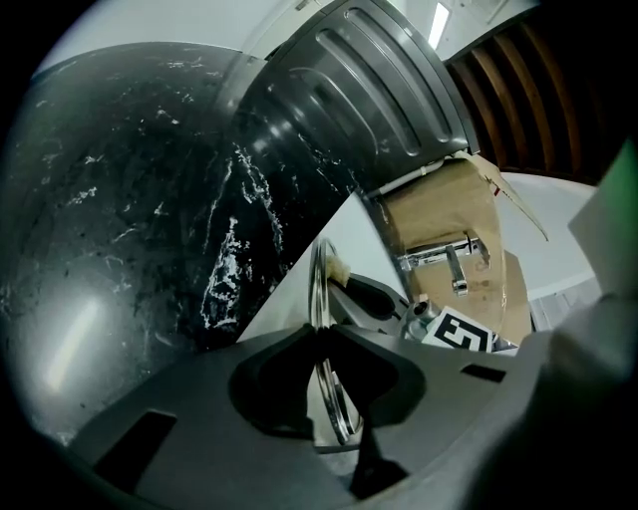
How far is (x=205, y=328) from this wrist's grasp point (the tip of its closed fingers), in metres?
0.08

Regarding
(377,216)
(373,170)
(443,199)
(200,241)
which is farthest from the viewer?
(373,170)

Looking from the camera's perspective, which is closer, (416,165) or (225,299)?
(225,299)

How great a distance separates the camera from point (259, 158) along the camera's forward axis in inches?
3.57

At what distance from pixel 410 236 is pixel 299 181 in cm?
35.0

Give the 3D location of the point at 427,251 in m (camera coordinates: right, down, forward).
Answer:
(0.245, -0.005, 0.299)

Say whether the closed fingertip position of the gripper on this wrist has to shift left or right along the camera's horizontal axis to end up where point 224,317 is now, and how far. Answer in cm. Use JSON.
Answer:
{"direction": "left", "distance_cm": 4.9}

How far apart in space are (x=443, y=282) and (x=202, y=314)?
0.52 meters

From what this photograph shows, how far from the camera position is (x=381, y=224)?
0.26m

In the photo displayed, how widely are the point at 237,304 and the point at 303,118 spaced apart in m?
0.22

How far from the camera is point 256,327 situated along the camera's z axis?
0.255 ft

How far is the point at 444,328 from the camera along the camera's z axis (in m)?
0.10

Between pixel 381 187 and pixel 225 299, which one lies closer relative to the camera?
pixel 225 299

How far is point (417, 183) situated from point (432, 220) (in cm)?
16.4

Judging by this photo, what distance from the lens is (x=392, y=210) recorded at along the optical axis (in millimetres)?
403

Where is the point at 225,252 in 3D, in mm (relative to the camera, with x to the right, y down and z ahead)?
(-44, -1, 64)

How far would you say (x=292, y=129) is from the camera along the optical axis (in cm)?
12.9

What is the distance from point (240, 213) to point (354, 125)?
432 mm

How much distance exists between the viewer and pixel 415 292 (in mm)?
356

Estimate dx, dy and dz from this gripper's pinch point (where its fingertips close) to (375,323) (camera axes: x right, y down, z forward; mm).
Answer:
(51, 20, 35)

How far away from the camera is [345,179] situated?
7.30 inches

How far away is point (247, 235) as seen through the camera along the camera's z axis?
0.244 feet

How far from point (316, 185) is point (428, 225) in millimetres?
326

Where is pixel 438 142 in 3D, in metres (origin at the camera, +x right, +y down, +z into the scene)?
(0.313, -0.292, 0.279)

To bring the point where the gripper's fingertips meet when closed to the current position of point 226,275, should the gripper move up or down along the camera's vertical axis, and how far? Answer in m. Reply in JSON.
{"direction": "up", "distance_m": 0.043}

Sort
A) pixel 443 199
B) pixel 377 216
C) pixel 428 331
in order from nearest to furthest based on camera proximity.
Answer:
pixel 428 331 → pixel 377 216 → pixel 443 199

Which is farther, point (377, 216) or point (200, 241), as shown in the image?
point (377, 216)
